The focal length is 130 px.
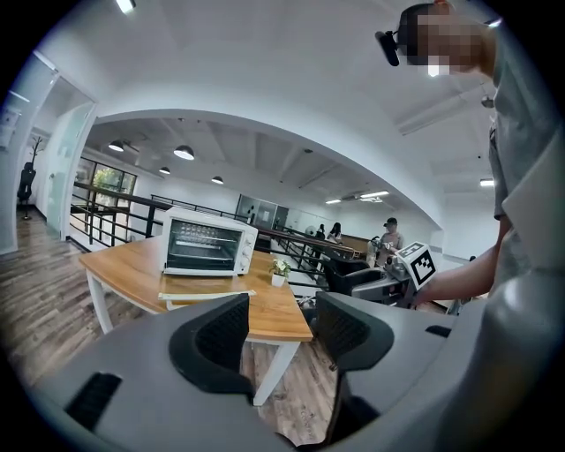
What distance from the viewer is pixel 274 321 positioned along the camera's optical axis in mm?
411

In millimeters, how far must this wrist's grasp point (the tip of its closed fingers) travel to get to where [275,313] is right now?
449

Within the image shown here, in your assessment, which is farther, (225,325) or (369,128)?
(369,128)

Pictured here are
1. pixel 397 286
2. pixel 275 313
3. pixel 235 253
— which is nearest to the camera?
pixel 397 286

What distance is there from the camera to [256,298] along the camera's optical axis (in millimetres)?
528

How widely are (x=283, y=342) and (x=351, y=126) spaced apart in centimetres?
251.1

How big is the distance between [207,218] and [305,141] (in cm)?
157.3

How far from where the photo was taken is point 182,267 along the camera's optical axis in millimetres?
506

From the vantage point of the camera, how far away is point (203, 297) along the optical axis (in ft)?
1.190

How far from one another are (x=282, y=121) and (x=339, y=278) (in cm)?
176.4

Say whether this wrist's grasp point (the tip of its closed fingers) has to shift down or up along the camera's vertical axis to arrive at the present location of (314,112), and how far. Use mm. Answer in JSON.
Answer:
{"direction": "up", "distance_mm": 1624}

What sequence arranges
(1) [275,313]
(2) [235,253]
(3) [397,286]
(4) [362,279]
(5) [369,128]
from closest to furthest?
1. (3) [397,286]
2. (4) [362,279]
3. (1) [275,313]
4. (2) [235,253]
5. (5) [369,128]

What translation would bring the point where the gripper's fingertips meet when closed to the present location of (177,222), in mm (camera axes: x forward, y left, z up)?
(383, 454, 76)

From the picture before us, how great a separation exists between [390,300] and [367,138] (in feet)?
7.992

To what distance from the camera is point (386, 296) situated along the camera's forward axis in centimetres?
20.1

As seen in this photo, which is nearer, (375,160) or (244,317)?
(244,317)

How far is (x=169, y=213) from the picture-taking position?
0.419 m

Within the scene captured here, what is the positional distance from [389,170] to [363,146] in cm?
66.6

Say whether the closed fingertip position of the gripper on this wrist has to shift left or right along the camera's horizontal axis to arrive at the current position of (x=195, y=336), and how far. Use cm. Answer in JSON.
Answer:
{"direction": "left", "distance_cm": 5.1}

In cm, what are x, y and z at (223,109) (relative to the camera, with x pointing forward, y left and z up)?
(119.7, 67.6, 141.2)

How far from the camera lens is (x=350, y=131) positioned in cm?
158.5

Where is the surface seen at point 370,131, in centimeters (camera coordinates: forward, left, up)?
(165.8, -147.5, 157.2)

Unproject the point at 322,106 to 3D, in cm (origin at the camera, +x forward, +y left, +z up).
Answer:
(146.7, -60.3, 174.1)

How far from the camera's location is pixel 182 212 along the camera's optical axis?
47.9cm

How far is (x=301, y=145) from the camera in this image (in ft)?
5.236

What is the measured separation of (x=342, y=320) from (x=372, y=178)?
2.423 metres

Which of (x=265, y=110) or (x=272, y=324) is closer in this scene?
(x=272, y=324)
